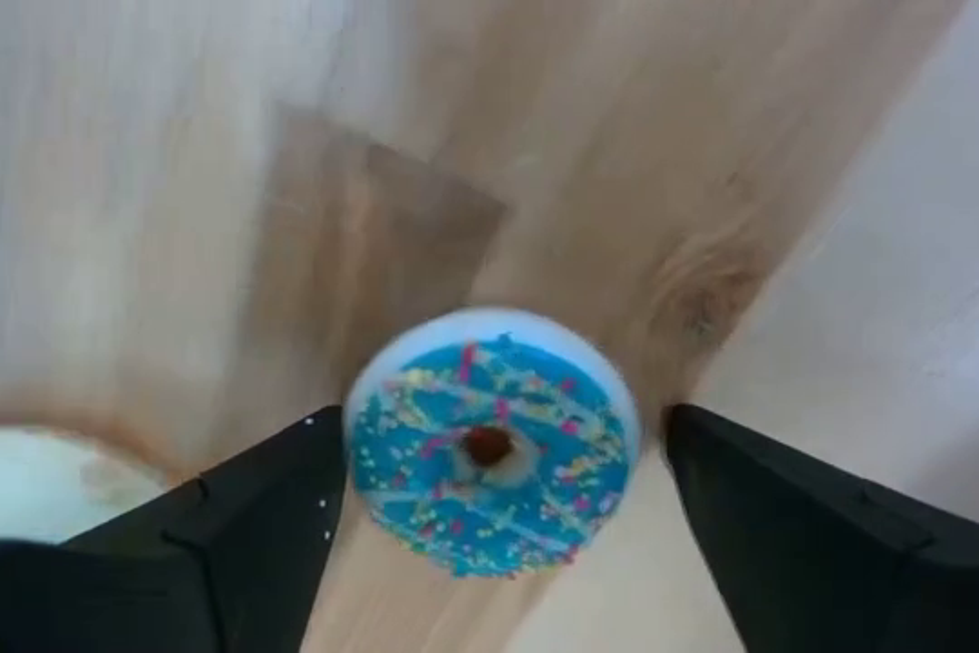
the small teal-iced donut seen at (490, 418) physical width	0.044 m
